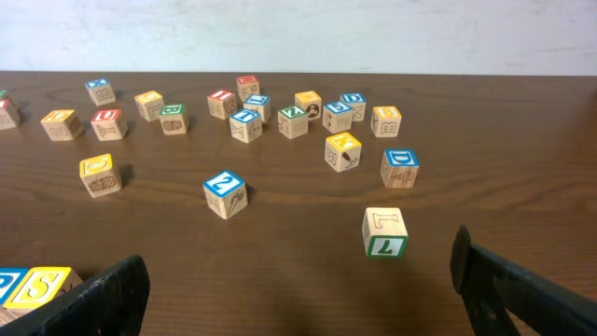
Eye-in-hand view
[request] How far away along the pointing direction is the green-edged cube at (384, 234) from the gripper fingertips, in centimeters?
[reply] That'd be 12.5cm.
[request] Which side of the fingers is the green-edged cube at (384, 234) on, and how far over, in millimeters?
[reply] From here, 70mm right.
